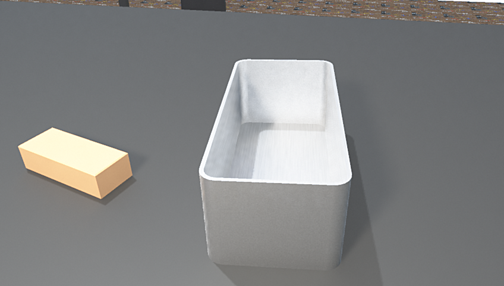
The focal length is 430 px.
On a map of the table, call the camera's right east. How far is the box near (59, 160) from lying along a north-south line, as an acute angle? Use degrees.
60
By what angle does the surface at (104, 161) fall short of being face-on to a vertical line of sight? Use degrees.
0
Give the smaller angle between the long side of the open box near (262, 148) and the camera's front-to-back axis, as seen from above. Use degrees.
6
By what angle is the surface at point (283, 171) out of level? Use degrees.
0
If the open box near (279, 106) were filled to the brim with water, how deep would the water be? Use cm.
6.0
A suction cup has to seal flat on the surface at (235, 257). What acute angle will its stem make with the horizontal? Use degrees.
0
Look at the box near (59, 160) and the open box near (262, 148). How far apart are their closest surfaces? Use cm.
7.3
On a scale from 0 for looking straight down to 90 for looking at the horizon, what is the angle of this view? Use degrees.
58
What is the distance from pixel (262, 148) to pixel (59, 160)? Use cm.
15.6
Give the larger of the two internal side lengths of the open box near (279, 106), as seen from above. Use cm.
16.5
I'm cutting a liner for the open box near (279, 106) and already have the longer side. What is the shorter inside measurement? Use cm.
7.6
